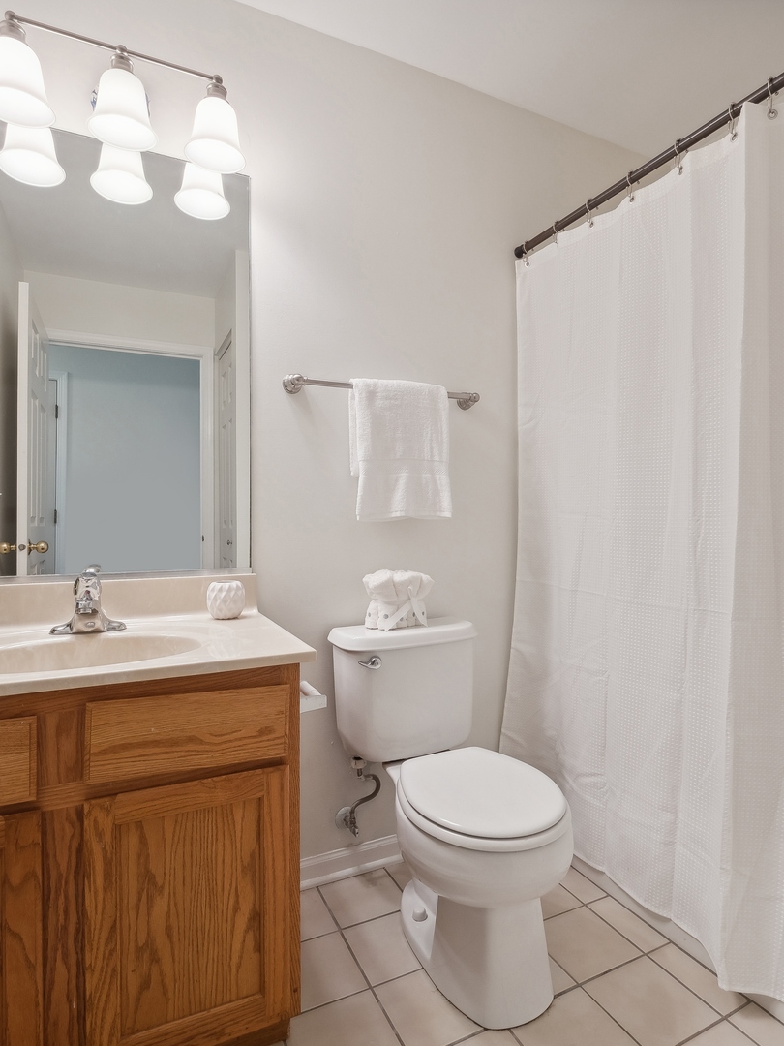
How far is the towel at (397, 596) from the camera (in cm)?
162.7
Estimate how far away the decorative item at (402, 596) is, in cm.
162.7
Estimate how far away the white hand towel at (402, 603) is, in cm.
162.7
